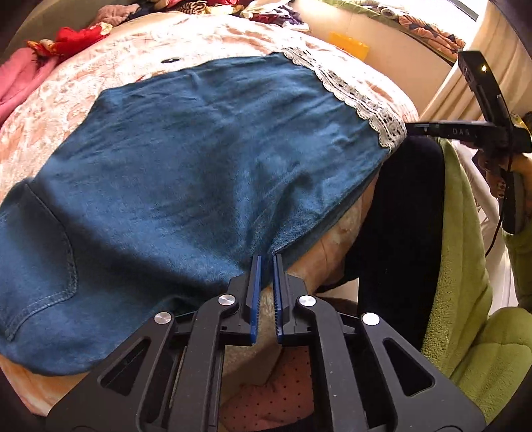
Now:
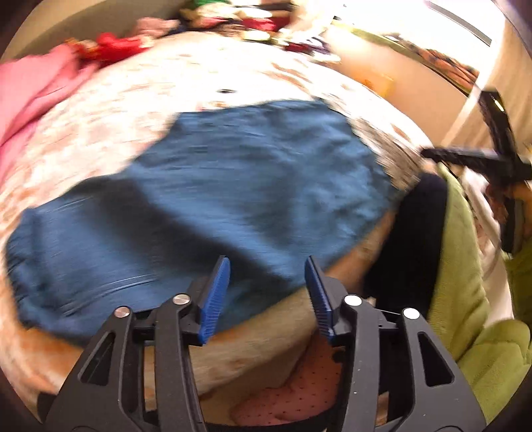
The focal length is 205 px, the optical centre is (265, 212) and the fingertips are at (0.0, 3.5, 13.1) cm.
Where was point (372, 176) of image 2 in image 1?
[347, 135]
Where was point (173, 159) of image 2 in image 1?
[90, 145]
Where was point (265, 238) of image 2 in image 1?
[191, 234]
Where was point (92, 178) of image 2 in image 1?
[17, 184]
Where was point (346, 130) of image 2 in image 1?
[311, 84]
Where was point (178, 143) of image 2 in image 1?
[99, 125]
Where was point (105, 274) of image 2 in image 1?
[27, 293]
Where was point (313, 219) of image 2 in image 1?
[260, 199]
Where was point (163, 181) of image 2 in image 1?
[71, 174]
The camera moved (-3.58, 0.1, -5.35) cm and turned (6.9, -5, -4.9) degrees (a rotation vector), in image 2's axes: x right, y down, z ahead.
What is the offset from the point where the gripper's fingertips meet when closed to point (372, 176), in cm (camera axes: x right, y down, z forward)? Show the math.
Match in image 1: (347, 135)
Lens distortion: too large to triangulate
Estimated depth: about 23.5 cm
Right of the camera: about 13.8 cm
Down from the camera: about -4.6 cm
Offset = (right, down, depth) - fingertips = (13.8, -4.6, 23.5) - (0.0, 3.5, 13.1) = (13.8, -8.1, 10.4) cm
Is that point where the fingertips would close? no
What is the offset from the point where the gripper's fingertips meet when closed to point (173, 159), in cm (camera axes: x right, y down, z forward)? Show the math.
Match in image 1: (90, 145)
Lens distortion: too large to triangulate
Estimated depth: about 18.8 cm
Right of the camera: about -9.3 cm
Down from the camera: about -5.3 cm
Offset = (right, down, depth) - fingertips = (-9.3, -5.3, 18.8) - (0.0, 3.5, 13.1) = (-9.3, -8.8, 5.7) cm
Is that point where the fingertips would close? no
